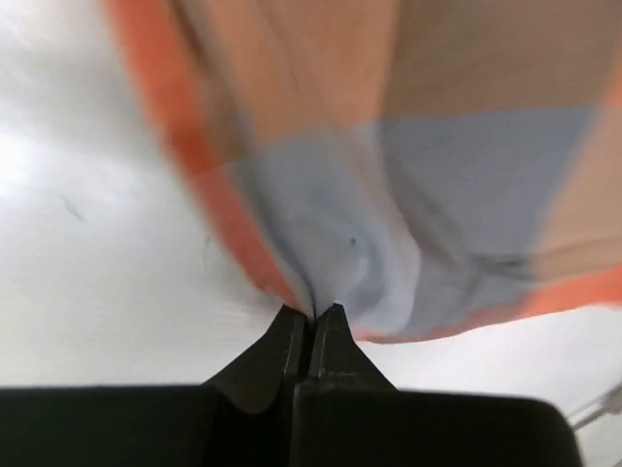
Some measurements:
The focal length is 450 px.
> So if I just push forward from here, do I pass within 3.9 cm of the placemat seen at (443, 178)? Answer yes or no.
no
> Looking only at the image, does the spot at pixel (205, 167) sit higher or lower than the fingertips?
higher
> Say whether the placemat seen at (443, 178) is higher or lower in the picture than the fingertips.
higher
